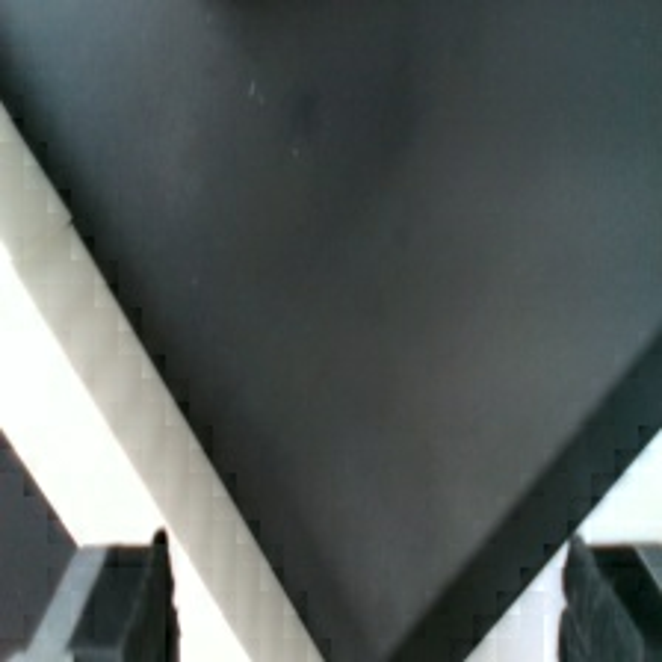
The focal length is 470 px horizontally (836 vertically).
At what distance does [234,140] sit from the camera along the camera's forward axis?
133 mm

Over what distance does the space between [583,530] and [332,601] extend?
8.7 centimetres

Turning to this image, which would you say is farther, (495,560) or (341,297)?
(495,560)

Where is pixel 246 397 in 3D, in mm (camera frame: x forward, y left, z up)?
(147, 28, -13)

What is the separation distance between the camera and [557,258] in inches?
5.59

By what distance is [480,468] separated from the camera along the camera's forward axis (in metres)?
0.15

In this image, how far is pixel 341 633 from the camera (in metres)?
0.17

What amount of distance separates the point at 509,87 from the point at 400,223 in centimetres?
3.7

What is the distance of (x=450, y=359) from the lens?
148mm

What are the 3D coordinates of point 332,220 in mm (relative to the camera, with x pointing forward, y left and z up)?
(137, 1, 18)

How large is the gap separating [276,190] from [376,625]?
9.2cm

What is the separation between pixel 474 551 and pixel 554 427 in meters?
0.04

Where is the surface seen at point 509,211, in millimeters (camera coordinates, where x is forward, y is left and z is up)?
(138, -51, 19)

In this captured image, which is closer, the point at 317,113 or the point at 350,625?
the point at 317,113

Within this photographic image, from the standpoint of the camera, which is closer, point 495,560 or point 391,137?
point 391,137

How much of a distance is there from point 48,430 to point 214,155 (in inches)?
2.33

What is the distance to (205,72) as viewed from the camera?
0.422ft

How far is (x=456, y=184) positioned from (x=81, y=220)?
0.358 feet

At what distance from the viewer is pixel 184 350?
0.471 ft

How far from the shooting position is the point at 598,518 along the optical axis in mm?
160

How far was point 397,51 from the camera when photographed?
13.0 cm
